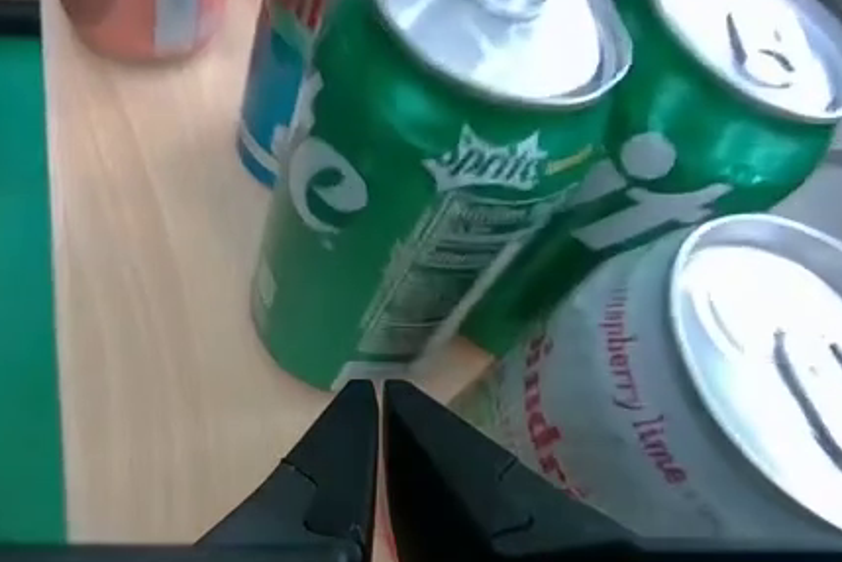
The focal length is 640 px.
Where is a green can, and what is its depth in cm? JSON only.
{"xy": [472, 56], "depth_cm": 11.0}
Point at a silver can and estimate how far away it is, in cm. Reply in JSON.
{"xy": [729, 395], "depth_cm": 8.8}
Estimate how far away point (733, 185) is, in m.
0.139
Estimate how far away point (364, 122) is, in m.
0.117
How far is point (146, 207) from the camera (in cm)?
22.2
